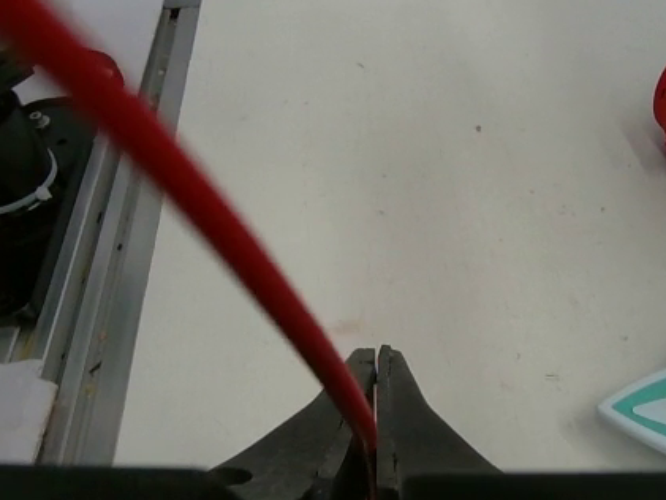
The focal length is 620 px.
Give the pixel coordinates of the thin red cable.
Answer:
(135, 130)

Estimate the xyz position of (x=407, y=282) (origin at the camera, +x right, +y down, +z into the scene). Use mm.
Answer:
(41, 18, 334)

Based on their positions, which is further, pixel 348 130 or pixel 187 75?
pixel 187 75

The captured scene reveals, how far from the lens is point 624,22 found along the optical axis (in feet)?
1.66

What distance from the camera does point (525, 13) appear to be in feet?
1.74

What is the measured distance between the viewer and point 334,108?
0.46 meters

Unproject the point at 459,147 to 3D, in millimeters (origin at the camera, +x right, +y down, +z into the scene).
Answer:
(84, -67, 410)

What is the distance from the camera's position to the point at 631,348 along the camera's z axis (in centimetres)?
28.7

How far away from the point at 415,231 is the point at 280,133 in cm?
13.4

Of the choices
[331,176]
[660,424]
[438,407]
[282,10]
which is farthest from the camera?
[282,10]

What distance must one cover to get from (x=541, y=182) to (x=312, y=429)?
1.059 ft

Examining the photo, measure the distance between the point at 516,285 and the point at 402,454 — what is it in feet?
0.85

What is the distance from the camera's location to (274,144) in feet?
1.42

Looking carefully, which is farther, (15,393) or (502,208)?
(502,208)

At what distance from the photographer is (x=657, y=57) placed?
1.531ft

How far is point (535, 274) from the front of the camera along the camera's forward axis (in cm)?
32.8

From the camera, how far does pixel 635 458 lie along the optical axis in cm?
24.9

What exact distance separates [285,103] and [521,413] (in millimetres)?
291
